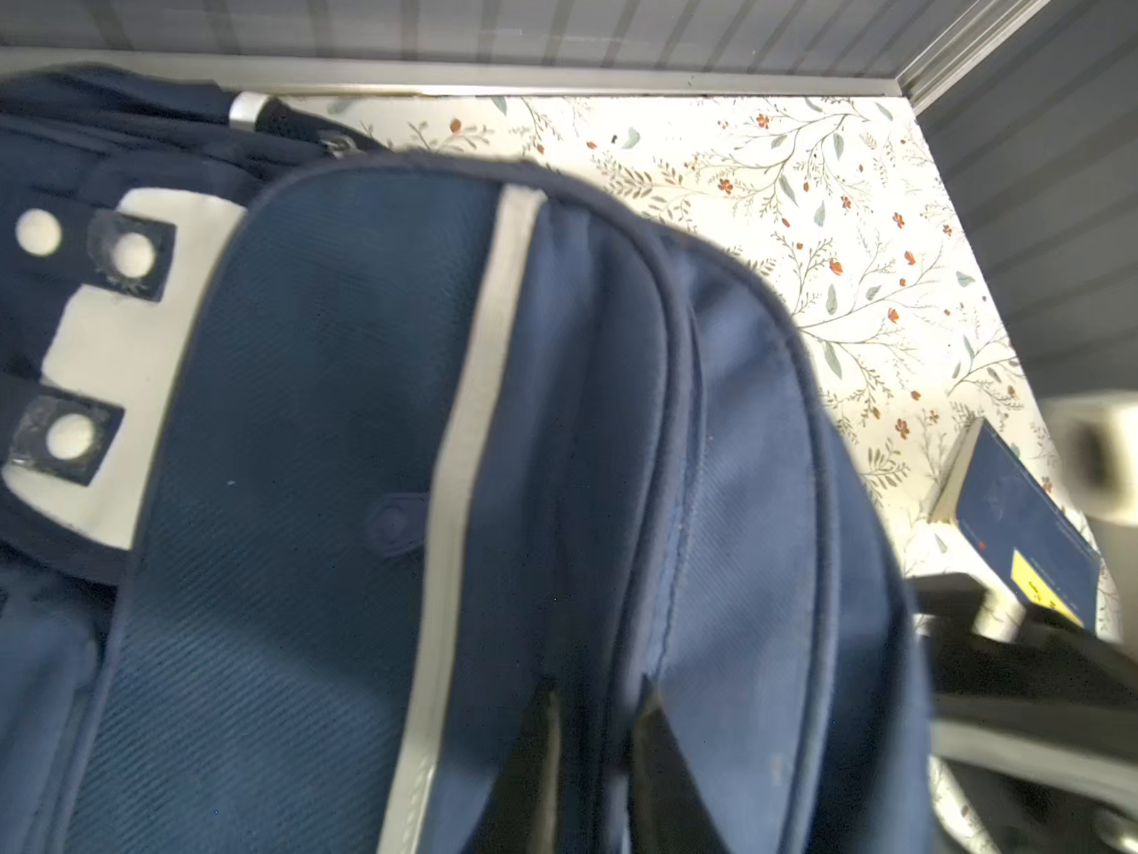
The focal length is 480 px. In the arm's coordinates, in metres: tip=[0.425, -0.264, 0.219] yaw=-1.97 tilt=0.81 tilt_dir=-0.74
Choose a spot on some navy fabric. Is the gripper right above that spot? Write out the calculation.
Navy fabric: at (319, 443)
Going straight down, the gripper lands at: (584, 703)
Gap right in the image ≈ -0.059 m
Gap up in the image ≈ 0.052 m
Image right, in the arm's axes = (cos(yaw), sin(yaw)) = (cos(-1.97), sin(-1.97)) = (-0.389, -0.921)
Image up, in the arm's axes = (-sin(yaw), cos(yaw)) = (0.921, -0.389)
Move = gap right * image right + gap up * image up = -0.059 * (-0.389, -0.921) + 0.052 * (0.921, -0.389) = (0.071, 0.034) m
Goal = tip + move = (0.425, -0.264) + (0.071, 0.034) = (0.496, -0.230) m
Distance to move = sqrt(0.071^2 + 0.034^2) = 0.079 m
Lined up (within 0.02 m)? 0.079 >= 0.02, so no
